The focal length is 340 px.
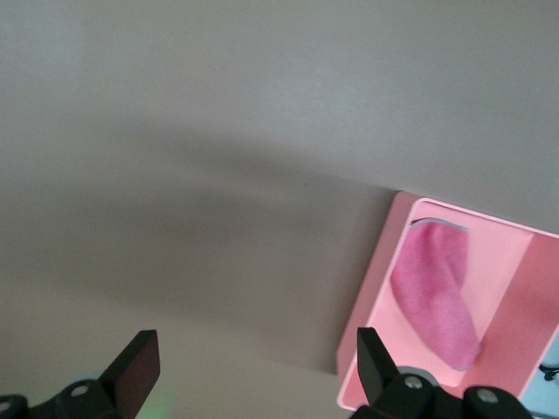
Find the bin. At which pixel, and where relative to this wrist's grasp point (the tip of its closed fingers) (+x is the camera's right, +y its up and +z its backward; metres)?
(372, 315), offset (0.131, -0.079, -0.282)

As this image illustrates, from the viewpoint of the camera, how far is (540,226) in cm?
51.1

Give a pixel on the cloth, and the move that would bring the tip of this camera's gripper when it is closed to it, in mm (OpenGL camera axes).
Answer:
(437, 292), offset (244, -63, -341)

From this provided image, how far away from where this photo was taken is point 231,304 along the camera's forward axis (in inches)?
21.99

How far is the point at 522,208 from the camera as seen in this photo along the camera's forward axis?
0.50 meters

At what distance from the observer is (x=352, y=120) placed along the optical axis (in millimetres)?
483

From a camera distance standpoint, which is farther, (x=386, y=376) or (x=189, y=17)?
(x=189, y=17)

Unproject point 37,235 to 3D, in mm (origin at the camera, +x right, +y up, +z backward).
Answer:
(-395, -39, -540)

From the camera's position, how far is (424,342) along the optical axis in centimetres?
55.7

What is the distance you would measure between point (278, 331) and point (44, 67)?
0.53m

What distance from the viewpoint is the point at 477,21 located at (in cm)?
44.6

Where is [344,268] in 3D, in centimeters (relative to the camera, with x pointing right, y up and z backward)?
(10.0, -9.1, -53.7)

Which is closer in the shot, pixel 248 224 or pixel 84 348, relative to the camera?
pixel 248 224

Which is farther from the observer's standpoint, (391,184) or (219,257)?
(219,257)

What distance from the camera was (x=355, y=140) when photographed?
489 mm

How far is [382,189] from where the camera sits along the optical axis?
19.87 inches

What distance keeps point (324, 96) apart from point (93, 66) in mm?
332

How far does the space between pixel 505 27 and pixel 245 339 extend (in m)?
0.60

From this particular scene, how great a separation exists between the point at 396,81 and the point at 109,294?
55.8 cm
